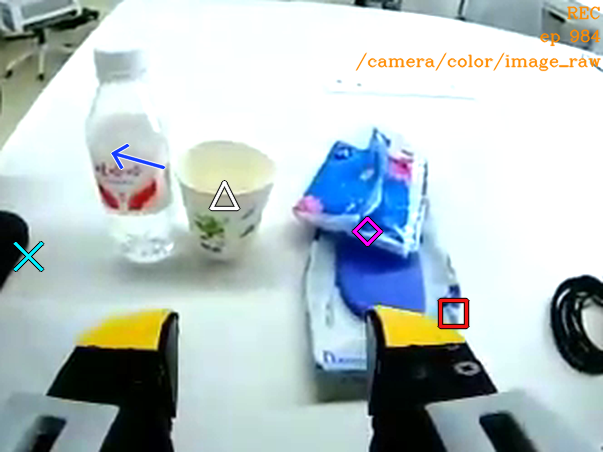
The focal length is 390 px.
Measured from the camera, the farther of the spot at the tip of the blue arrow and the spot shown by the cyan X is the spot shown by the cyan X.
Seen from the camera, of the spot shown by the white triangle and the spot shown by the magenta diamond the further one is the spot shown by the magenta diamond.
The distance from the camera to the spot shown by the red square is 11.5 in.
